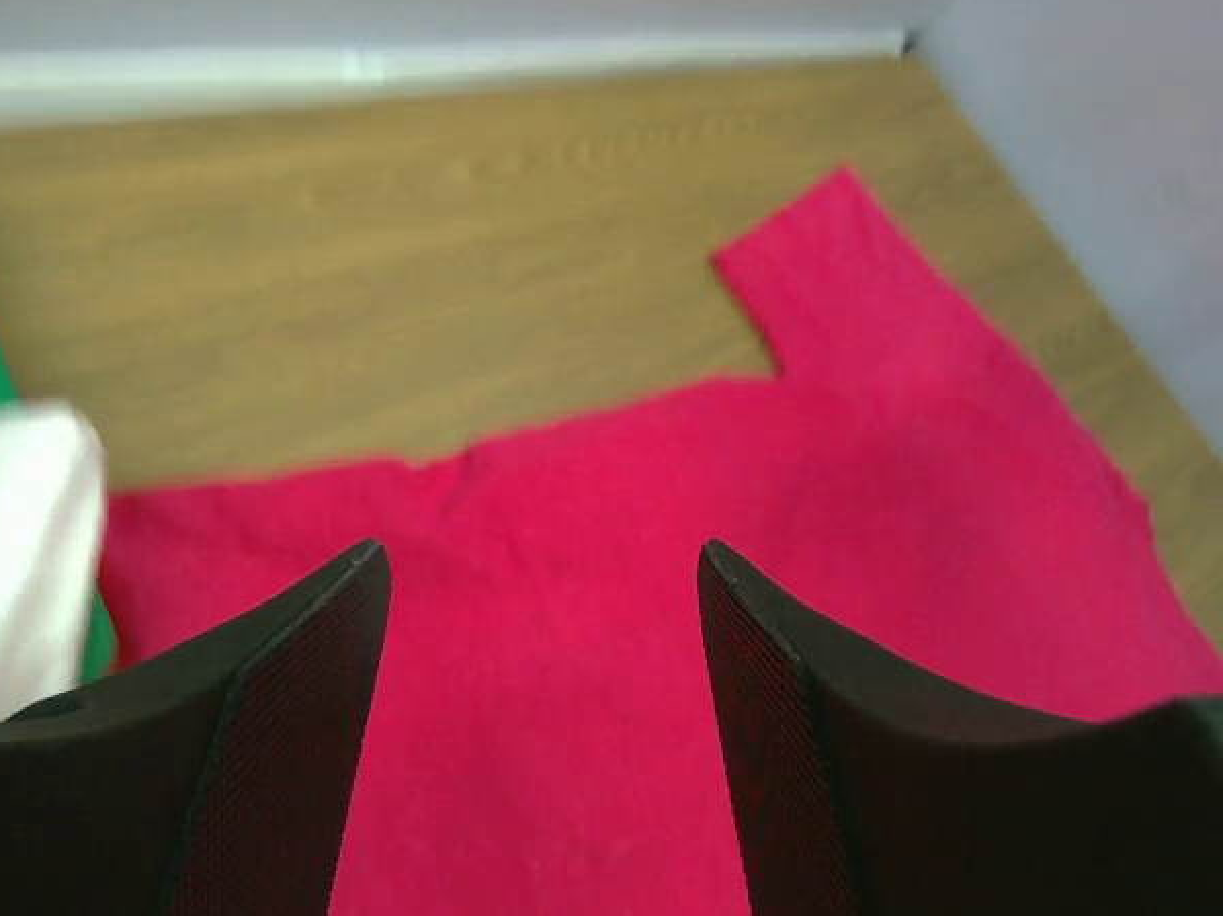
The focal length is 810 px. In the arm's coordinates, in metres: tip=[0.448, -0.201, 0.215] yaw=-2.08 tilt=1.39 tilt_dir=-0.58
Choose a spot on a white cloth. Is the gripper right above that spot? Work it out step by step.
White cloth: at (9, 492)
Spot straight below the gripper: (374, 730)
Gap right in the picture ≈ -0.117 m
Gap up in the picture ≈ 0.040 m
Picture right, in the arm's axes = (cos(yaw), sin(yaw)) = (cos(-2.08), sin(-2.08)) = (-0.487, -0.873)
Picture up, in the arm's axes = (-sin(yaw), cos(yaw)) = (0.873, -0.487)
Move = gap right × picture right + gap up × picture up = -0.117 × (-0.487, -0.873) + 0.040 × (0.873, -0.487) = (0.092, 0.083) m
New position = tip + move = (0.448, -0.201) + (0.092, 0.083) = (0.540, -0.118) m
Distance to move = √(0.092² + 0.083²) = 0.124 m
Lined up (within 0.02 m)? 0.124 ≥ 0.02, so no
